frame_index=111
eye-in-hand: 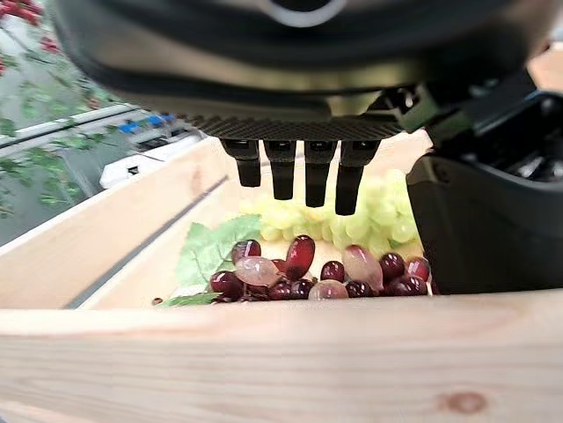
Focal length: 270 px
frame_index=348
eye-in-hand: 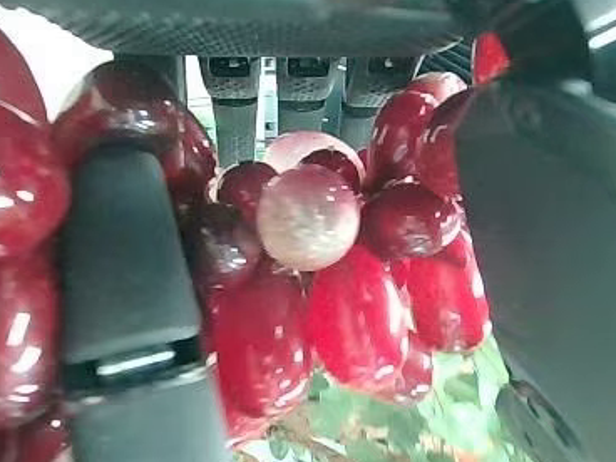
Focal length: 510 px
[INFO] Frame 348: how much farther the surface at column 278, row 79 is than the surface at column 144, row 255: 2.9 in
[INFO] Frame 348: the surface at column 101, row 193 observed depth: 2.8 in
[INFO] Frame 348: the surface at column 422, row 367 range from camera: 3.7 in
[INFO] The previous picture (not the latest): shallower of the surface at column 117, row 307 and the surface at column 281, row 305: the surface at column 281, row 305
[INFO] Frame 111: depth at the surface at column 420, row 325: 2.5 in
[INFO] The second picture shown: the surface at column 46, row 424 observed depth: 2.8 in
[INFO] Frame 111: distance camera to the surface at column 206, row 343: 2.8 in
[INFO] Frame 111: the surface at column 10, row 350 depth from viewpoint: 3.2 in
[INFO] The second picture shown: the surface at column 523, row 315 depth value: 2.8 in
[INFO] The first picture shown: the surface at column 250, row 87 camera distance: 2.0 in
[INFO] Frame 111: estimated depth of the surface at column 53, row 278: 8.0 in
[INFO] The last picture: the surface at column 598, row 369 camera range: 2.6 in
